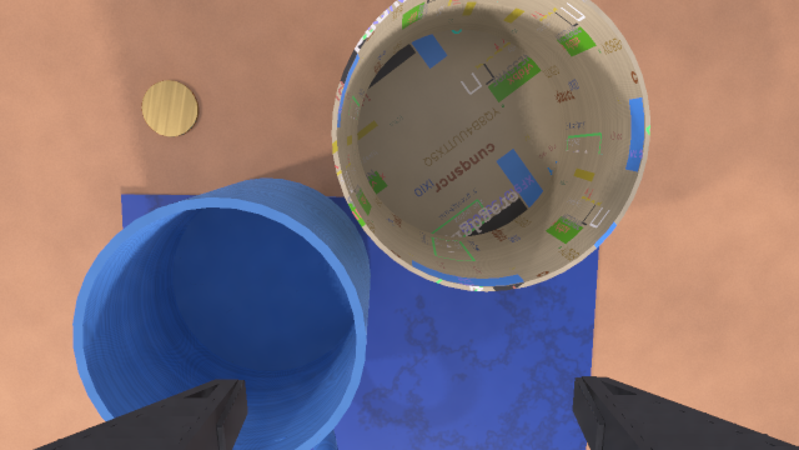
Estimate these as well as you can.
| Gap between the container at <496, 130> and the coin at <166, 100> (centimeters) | 6.7 |
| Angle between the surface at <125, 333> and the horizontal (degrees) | 90 |
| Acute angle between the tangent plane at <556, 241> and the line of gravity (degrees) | 2 |
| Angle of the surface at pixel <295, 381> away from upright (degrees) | 0 |
